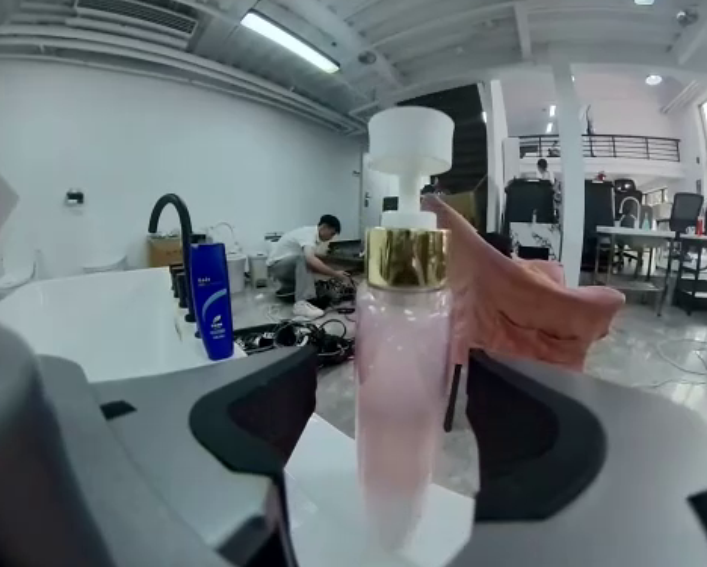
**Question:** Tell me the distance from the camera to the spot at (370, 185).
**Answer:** 16.6 feet

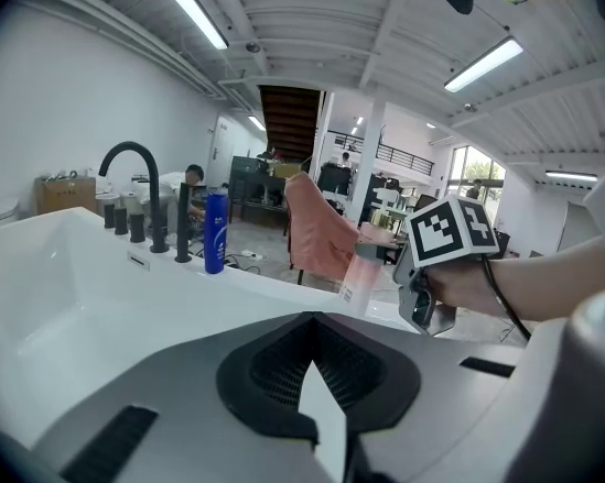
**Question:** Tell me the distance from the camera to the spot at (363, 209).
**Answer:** 9.8 feet

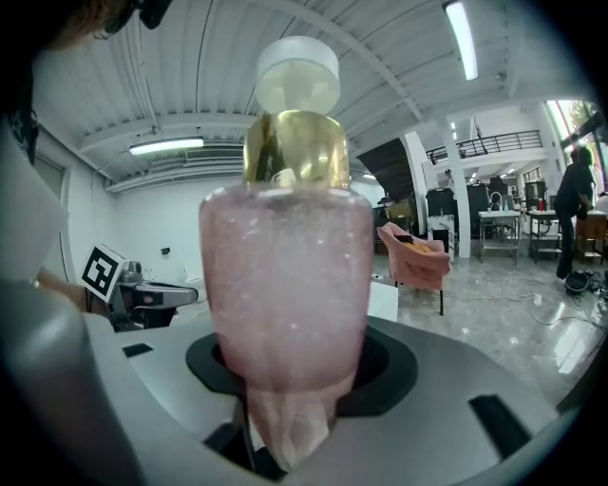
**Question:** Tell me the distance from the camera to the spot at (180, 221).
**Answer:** 9.0 feet

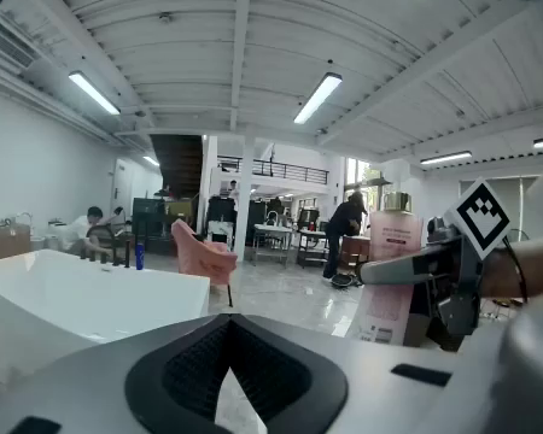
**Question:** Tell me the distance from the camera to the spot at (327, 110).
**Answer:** 10.0 feet

